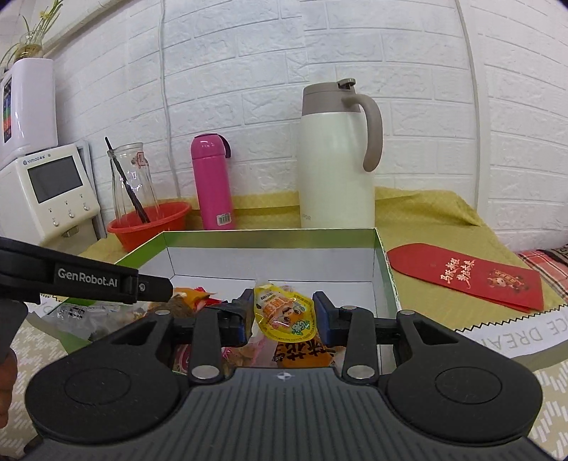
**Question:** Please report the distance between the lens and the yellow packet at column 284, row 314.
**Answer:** 13.1 cm

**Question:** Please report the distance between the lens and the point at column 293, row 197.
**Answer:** 53.3 cm

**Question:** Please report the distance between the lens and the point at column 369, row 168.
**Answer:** 36.3 cm

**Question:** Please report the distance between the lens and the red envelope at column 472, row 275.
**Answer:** 27.4 cm

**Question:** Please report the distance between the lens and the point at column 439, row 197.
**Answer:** 45.9 cm

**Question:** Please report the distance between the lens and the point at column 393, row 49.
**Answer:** 39.9 cm

